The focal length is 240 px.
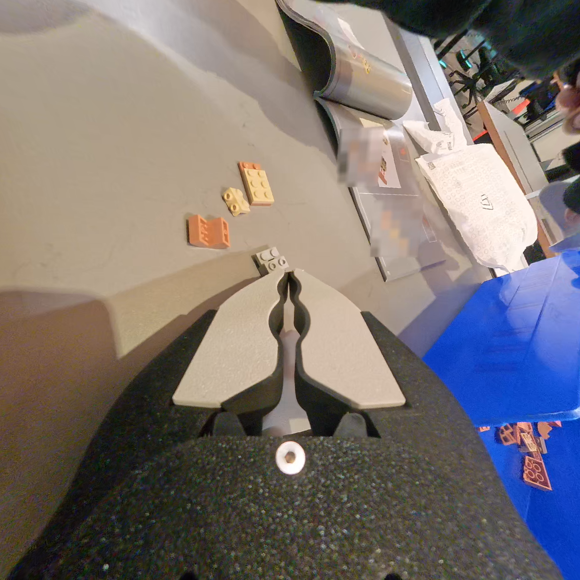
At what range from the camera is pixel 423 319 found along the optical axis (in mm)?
235

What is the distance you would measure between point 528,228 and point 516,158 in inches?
55.63

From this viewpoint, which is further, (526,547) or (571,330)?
(571,330)

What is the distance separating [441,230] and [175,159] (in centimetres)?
30.5

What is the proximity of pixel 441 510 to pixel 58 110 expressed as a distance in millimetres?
205

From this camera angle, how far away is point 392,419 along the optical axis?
0.199 feet

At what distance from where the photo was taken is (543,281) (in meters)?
0.226

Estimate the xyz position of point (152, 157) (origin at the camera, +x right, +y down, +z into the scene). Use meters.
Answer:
(-0.078, -0.076, 0.139)

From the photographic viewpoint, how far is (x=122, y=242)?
0.392ft

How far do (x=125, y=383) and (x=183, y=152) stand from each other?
5.24 inches

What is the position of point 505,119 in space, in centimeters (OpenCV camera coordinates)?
(129.7, -102.3, 146.2)

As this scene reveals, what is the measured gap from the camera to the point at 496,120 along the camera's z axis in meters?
1.310

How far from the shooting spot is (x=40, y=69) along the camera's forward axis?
0.396 feet

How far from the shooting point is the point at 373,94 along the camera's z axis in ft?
0.822

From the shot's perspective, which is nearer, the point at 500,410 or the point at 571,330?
the point at 500,410

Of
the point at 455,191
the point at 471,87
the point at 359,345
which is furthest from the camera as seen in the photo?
the point at 471,87

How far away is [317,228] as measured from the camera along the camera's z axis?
0.193 metres
